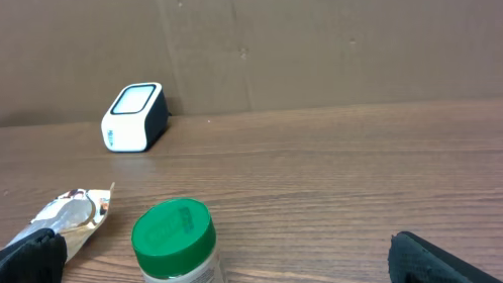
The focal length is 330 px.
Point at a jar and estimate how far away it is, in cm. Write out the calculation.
Pixel: (174, 232)
Endpoints: (140, 268), (217, 248)
Span in the image = √((217 − 140)² + (268 − 248)²) = 80 px
Physical span ≈ 6.1 cm
Distance = focal length × physical span / span in the image = 330 × 6.1 / 80 = 25.2 cm
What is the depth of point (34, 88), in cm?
78.5
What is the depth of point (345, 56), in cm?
57.0
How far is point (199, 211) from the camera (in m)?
0.274
